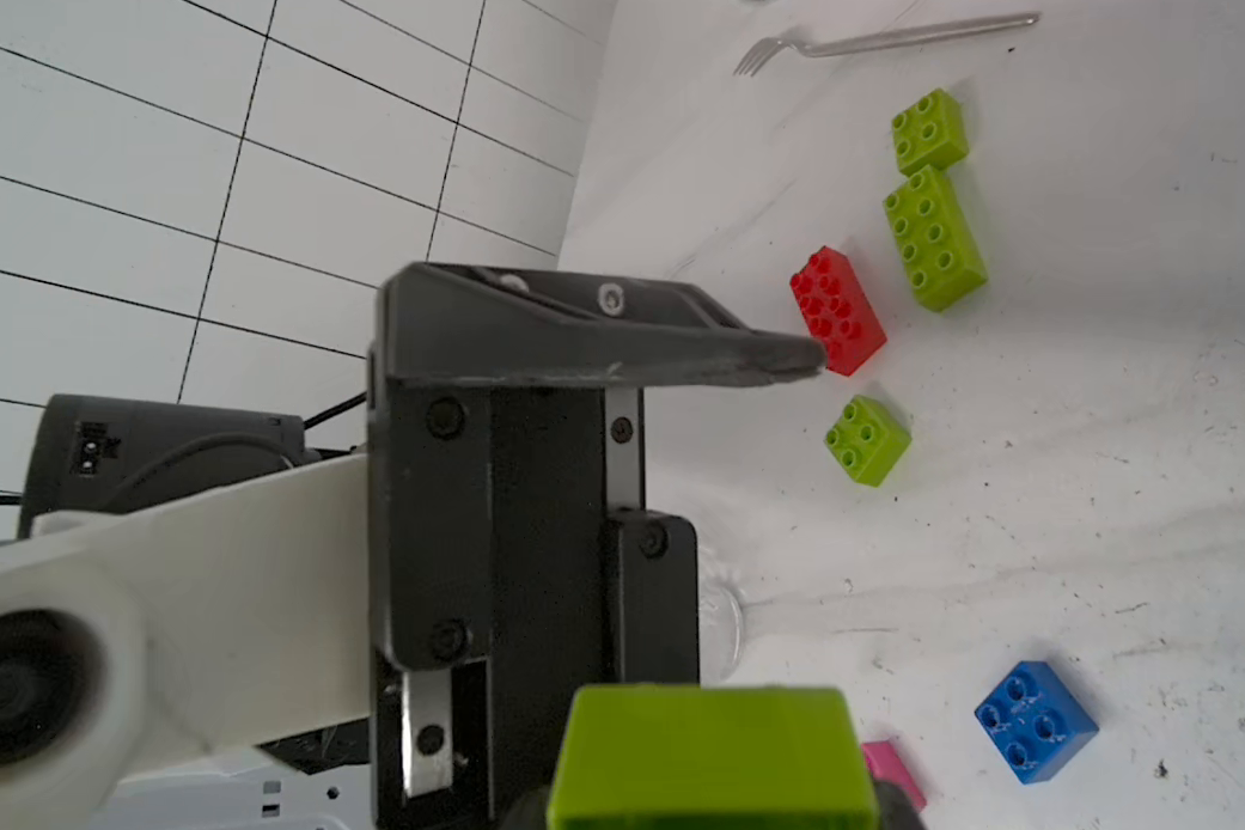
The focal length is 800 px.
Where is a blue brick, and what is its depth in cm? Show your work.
Position in the image: (1038, 726)
Opposite edges: (998, 750), (1069, 692)
Size in the image = √((1069 − 998)² + (750 − 692)²) = 92 px
Real size ≈ 3.6 cm
Distance from the camera = focal length × real size / size in the image = 800 × 3.6 / 92 = 31.3 cm
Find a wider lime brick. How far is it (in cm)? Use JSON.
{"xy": [711, 801], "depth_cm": 7.5}
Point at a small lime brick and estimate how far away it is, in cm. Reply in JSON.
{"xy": [871, 438], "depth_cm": 40.7}
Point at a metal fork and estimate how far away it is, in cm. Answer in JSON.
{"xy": [767, 49], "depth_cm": 57.5}
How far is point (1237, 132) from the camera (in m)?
0.323
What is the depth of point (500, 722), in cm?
16.0
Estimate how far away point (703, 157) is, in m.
0.612
